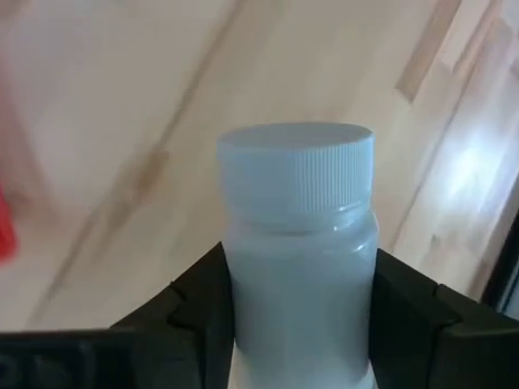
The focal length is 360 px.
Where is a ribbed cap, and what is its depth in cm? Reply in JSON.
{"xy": [295, 165], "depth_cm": 6.9}
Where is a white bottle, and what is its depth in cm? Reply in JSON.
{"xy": [299, 243], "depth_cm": 7.4}
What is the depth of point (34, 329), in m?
0.213
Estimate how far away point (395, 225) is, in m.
0.316
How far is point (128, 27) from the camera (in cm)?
22.0
